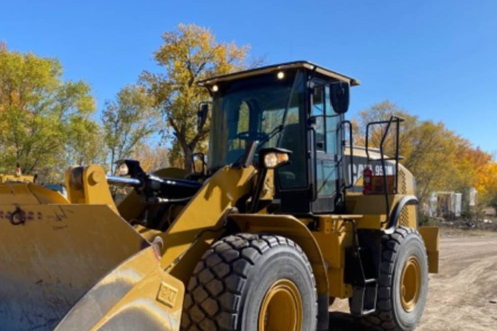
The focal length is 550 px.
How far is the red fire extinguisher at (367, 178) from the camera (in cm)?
650.4
